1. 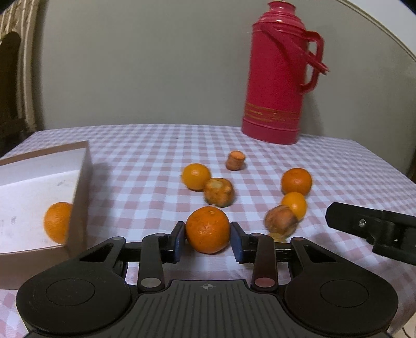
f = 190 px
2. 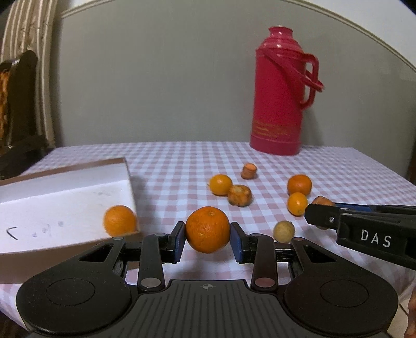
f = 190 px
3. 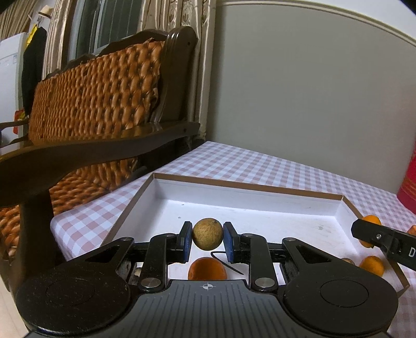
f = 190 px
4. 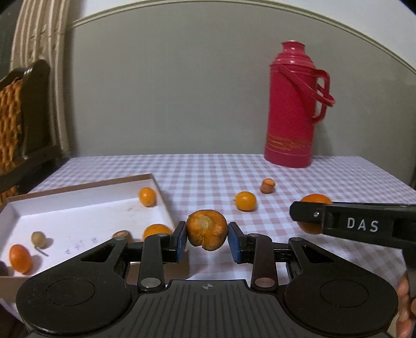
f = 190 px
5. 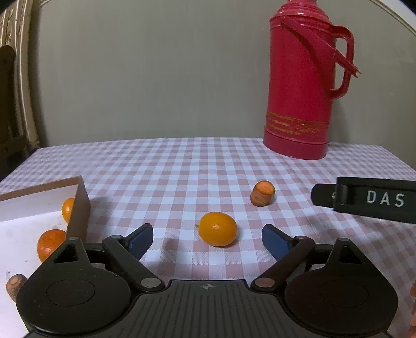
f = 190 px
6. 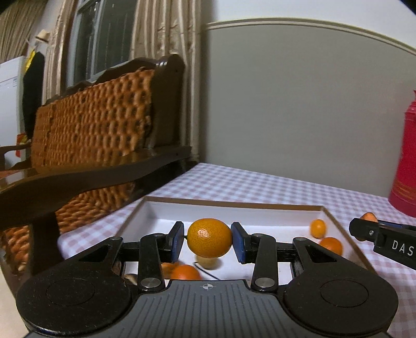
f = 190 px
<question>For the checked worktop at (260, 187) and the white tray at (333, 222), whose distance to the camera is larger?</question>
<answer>the checked worktop</answer>
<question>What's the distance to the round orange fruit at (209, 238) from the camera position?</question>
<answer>13.2 centimetres</answer>
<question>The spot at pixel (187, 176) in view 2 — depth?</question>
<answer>36.0 centimetres</answer>
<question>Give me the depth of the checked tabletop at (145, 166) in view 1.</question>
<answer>28.6 centimetres</answer>
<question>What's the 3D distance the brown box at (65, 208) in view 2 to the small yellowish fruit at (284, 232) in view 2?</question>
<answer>30.8 centimetres</answer>
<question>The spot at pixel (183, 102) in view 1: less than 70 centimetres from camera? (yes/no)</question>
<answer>yes</answer>
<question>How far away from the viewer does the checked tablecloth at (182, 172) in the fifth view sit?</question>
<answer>30.9 centimetres</answer>
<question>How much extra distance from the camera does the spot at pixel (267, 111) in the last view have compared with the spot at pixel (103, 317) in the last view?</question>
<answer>55.7 centimetres</answer>
